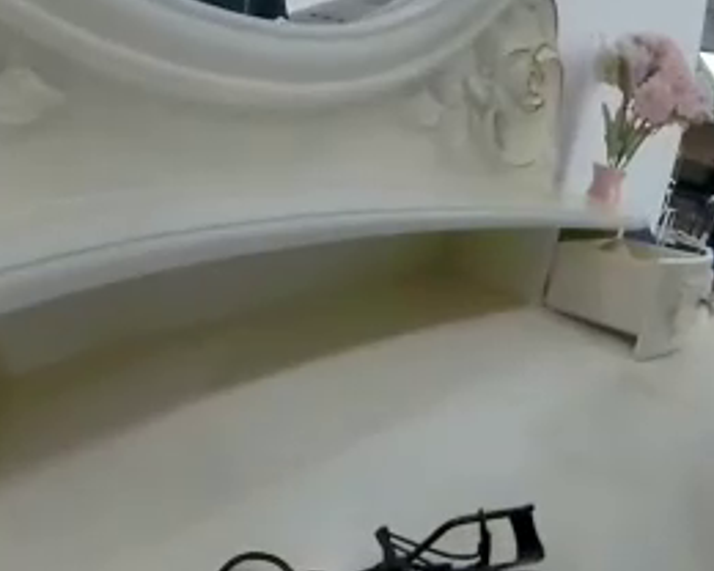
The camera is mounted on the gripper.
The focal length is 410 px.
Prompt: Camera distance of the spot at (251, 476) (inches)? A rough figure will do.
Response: About 6 in

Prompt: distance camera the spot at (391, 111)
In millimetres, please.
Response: About 315 mm

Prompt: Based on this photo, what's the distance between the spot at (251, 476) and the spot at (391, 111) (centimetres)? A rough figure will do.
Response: About 27 cm

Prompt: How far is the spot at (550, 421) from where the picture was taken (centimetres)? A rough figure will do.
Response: About 20 cm

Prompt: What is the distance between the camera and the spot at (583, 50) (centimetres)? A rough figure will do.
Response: About 43 cm

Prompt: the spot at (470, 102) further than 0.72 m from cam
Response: Nope

